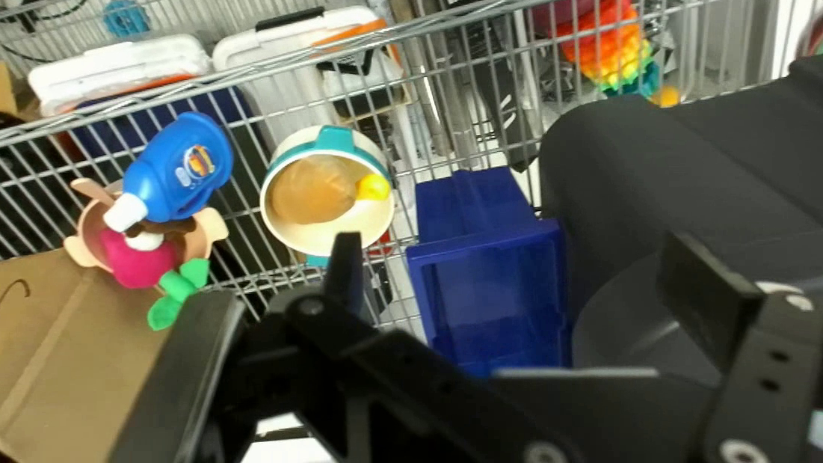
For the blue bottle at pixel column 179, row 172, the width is 7.0 centimetres.
